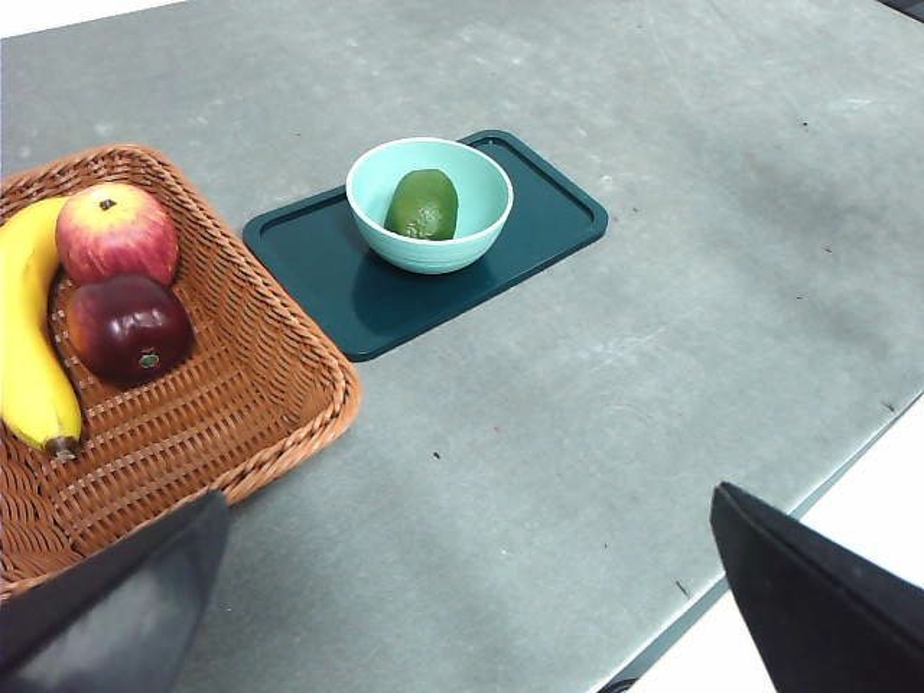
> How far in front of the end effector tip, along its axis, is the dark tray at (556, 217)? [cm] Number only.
44.4
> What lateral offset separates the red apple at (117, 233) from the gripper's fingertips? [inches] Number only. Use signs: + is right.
-8.4
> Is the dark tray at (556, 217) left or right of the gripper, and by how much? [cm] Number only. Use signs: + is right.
6.8
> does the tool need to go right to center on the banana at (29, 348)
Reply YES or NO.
NO
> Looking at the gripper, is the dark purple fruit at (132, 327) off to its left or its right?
left
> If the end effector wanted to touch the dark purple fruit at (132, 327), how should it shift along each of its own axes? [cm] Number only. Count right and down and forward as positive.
(-19.2, 4.7, 24.4)
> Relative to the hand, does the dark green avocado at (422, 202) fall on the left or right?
left
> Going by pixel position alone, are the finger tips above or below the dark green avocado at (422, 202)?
below
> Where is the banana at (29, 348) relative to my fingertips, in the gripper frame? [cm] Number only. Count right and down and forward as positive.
(-24.9, 5.9, 24.0)
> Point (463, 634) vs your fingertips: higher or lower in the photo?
lower
